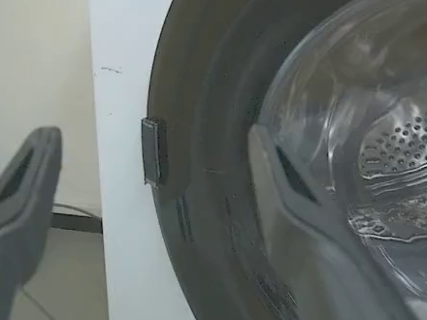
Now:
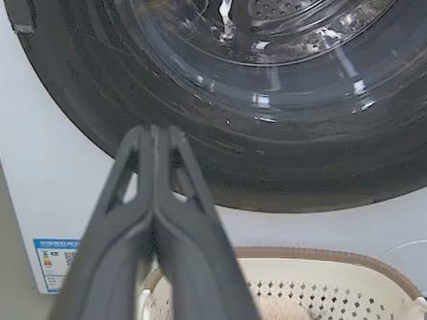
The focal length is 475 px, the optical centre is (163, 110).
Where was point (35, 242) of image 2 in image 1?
out of view
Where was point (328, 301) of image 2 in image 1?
out of view
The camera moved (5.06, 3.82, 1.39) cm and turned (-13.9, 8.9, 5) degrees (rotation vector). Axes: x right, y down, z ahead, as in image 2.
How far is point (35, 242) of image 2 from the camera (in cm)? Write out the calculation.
Same point in image 1: out of view, so can't triangulate
Depth ≈ 60.3 cm
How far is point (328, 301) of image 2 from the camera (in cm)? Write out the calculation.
Same point in image 1: out of view, so can't triangulate
Depth ≈ 57.0 cm
